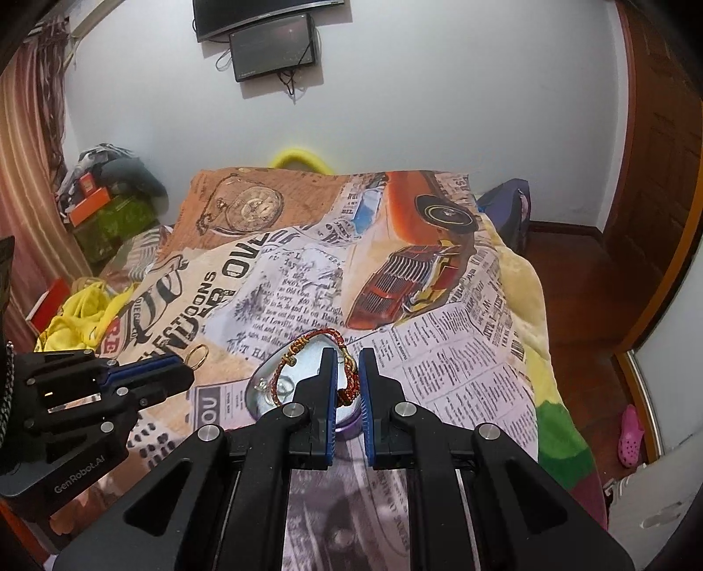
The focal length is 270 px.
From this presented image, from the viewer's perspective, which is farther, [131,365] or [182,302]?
[182,302]

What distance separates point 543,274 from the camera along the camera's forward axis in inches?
45.16

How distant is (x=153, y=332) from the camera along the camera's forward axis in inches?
10.90

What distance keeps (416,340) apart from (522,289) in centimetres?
25.2

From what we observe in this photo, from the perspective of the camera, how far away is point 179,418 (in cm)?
20.8

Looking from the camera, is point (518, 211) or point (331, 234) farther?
point (518, 211)

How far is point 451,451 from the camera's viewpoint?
6.3cm

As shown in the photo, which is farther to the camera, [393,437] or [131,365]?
[131,365]

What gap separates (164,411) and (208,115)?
4.770 feet

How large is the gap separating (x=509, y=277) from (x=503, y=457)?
1.318 ft

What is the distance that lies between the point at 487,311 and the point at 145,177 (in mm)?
1749

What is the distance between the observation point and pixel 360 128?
1.135 m

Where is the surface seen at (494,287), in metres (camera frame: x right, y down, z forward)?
(0.212, -0.006, 0.338)

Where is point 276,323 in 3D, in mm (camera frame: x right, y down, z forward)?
(-71, 34, 285)

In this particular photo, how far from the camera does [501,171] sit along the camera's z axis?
1186 millimetres

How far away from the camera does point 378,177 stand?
0.708 m

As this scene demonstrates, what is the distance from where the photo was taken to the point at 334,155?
1.239 m

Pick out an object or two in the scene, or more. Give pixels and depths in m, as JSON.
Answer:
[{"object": "tin", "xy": [352, 428], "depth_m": 0.187}]
